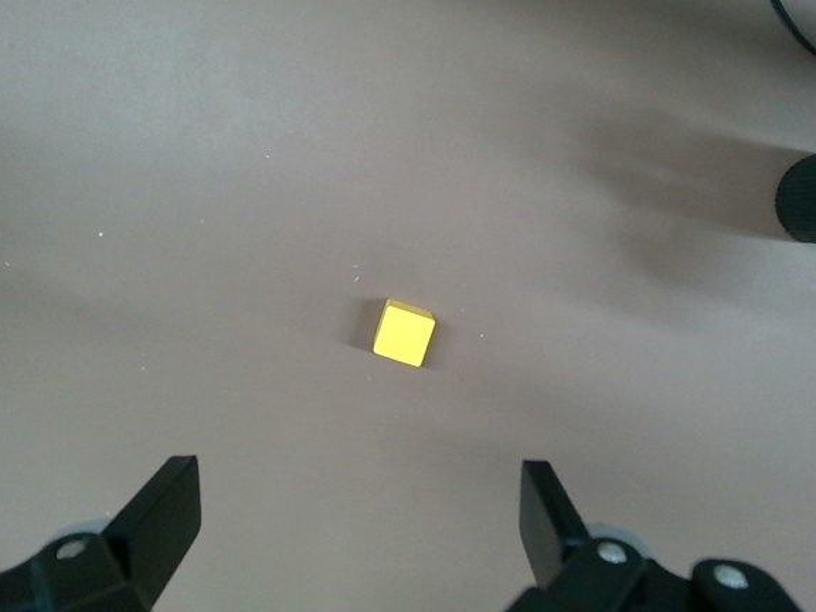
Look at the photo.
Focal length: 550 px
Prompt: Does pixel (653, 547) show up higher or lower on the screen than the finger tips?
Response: Lower

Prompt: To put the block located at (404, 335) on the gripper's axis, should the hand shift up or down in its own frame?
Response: Down

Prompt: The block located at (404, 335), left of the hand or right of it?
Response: Right

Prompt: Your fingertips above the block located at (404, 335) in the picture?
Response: No

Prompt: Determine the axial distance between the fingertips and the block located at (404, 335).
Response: 37.1 centimetres

